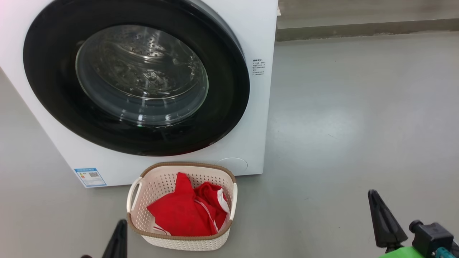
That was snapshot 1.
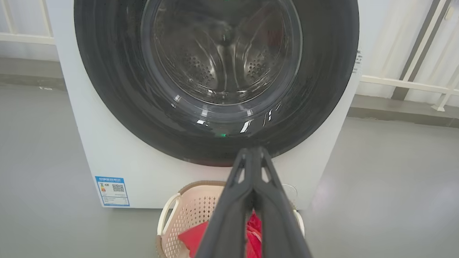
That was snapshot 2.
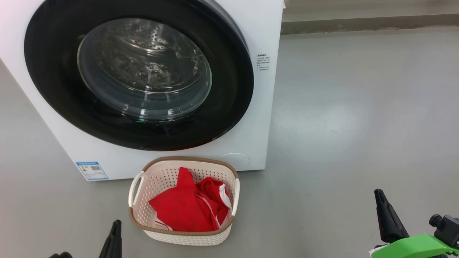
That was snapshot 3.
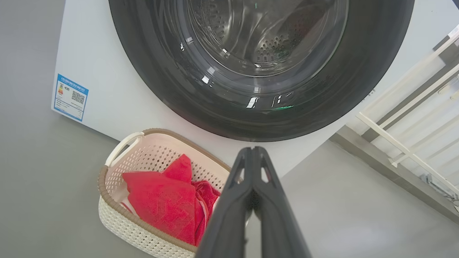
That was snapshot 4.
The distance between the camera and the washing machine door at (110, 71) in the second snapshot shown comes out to four hundred one millimetres.
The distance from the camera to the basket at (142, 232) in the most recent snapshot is three hundred seventy millimetres.
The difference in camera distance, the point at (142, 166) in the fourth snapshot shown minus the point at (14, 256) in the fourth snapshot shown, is two hundred one millimetres.
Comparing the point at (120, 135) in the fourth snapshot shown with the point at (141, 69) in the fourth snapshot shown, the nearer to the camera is the point at (141, 69) in the fourth snapshot shown.
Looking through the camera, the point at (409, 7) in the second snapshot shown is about one thousand one hundred fifty millimetres away.
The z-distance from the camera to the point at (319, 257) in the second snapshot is five hundred forty-six millimetres.
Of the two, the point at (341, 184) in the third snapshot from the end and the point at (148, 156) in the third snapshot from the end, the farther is the point at (341, 184) in the third snapshot from the end.
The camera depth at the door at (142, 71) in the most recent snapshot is four hundred twenty-nine millimetres.
